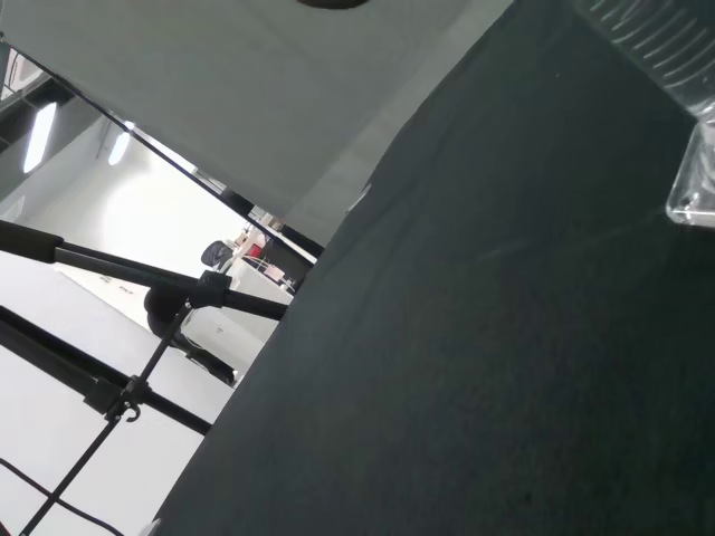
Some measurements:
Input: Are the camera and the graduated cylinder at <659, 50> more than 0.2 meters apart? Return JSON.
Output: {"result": false}
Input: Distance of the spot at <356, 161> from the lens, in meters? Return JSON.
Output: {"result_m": 2.26}
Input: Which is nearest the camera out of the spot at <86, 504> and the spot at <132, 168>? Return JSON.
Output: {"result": "spot at <86, 504>"}
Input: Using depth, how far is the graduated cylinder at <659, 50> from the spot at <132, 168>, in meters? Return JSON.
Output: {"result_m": 7.02}
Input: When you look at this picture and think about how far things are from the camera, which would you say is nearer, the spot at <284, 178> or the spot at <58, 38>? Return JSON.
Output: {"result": "spot at <58, 38>"}
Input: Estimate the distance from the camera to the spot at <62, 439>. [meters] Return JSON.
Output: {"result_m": 2.26}
